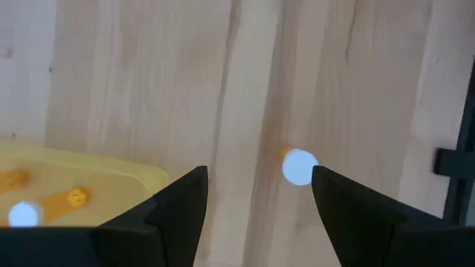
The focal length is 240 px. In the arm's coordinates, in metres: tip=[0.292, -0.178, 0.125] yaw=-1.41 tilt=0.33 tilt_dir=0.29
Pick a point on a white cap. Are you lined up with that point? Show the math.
White cap: at (299, 162)
Spot straight below the gripper: (256, 151)
Gap right in the image ≈ 0.031 m
Gap up in the image ≈ -0.003 m
Image right, in the arm's axes = (cos(yaw), sin(yaw)) = (cos(-1.41), sin(-1.41)) = (0.160, -0.987)
Image up, in the arm's axes = (-sin(yaw), cos(yaw)) = (0.987, 0.160)
Move = gap right · image right + gap up · image up = 0.031 · (0.160, -0.987) + (-0.003) · (0.987, 0.160) = (0.002, -0.031) m
Target = tip + move = (0.292, -0.178) + (0.002, -0.031) = (0.294, -0.209) m
Length of the move = √(0.002² + (-0.031)²) = 0.031 m
Lined up (within 0.02 m)? 0.031 ≥ 0.02, so no
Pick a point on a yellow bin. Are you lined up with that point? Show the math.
Yellow bin: at (119, 182)
Spot straight below the gripper: (256, 151)
Gap right in the image ≈ -0.146 m
Gap up in the image ≈ -0.033 m
Image right, in the arm's axes = (cos(yaw), sin(yaw)) = (cos(-1.41), sin(-1.41)) = (0.160, -0.987)
Image up, in the arm's axes = (-sin(yaw), cos(yaw)) = (0.987, 0.160)
Move = gap right · image right + gap up · image up = -0.146 · (0.160, -0.987) + (-0.033) · (0.987, 0.160) = (-0.056, 0.139) m
Target = tip + move = (0.292, -0.178) + (-0.056, 0.139) = (0.236, -0.039) m
Length of the move = √((-0.056)² + 0.139²) = 0.150 m
Lined up (within 0.02 m)? 0.150 ≥ 0.02, so no
